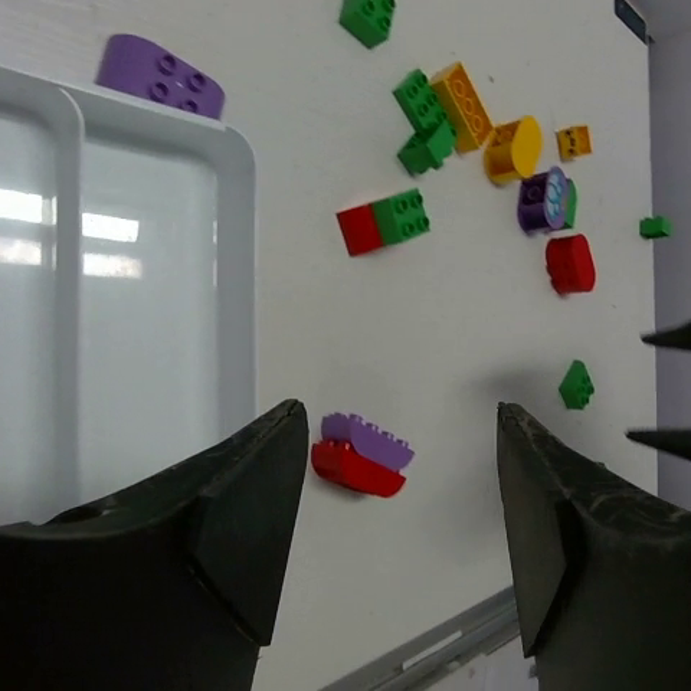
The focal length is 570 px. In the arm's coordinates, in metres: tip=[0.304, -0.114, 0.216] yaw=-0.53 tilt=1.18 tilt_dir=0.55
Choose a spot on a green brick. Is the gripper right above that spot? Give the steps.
Green brick: pixel (400, 216)
Where the gripper would land: (113, 403)
Offset right in the picture ≈ 0.164 m
Offset up in the picture ≈ 0.125 m
Picture right, in the arm's axes = (cos(yaw), sin(yaw)) = (cos(-0.53), sin(-0.53)) = (0.863, -0.506)
Picture up, in the arm's axes = (-sin(yaw), cos(yaw)) = (0.506, 0.863)
Move = offset right · picture right + offset up · picture up = 0.164 · (0.863, -0.506) + 0.125 · (0.506, 0.863) = (0.205, 0.025) m
New position = tip + move = (0.304, -0.114) + (0.205, 0.025) = (0.509, -0.089) m
Distance to move = √(0.205² + 0.025²) = 0.207 m
Lined up (within 0.02 m)? 0.207 ≥ 0.02, so no
